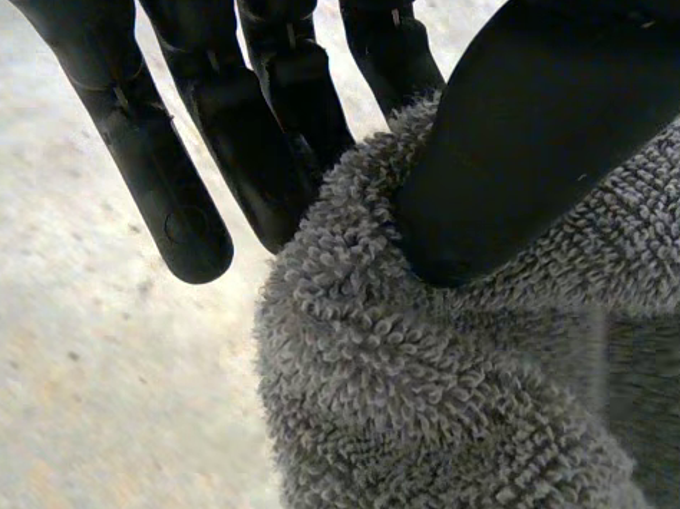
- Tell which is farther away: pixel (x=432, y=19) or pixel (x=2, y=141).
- pixel (x=432, y=19)
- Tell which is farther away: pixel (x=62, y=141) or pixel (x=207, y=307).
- pixel (x=62, y=141)
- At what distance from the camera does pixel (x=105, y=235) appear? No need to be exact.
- 68 cm
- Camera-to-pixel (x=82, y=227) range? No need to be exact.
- 69 cm
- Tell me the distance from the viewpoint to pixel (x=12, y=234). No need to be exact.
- 68 cm
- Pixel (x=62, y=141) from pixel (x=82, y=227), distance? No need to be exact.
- 15 cm
